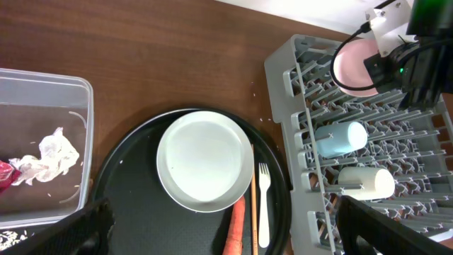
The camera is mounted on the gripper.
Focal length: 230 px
### If the photo were rotated 180 degrees, would the carrot at (x=231, y=239) be to the right or left of the white tissue at (x=43, y=169)?
Left

### One person says the red wrapper at (x=10, y=173) is left of the carrot at (x=231, y=239) in the camera view; another says right. Which word did the correct person use: left or right?
Left

### If the robot clears objects from right to left in the image, which does it pick first, the chopstick at (x=253, y=183) or the red wrapper at (x=10, y=173)?
The chopstick

### If a gripper meant to grasp the rightmost of the white tissue at (x=43, y=169) or the chopstick at (x=253, y=183) in the image slipped onto the other one, which did it end up grasping?
The white tissue

### Ranked by vertical place in the image, with rank 1 nearest the top edge, which of the chopstick at (x=253, y=183) or the carrot at (x=231, y=239) has the higher-numbered rank?
The carrot

### If a horizontal line swept down the image from its top edge, which would it touch first, the red wrapper at (x=10, y=173) or the carrot at (x=231, y=239)?
The red wrapper

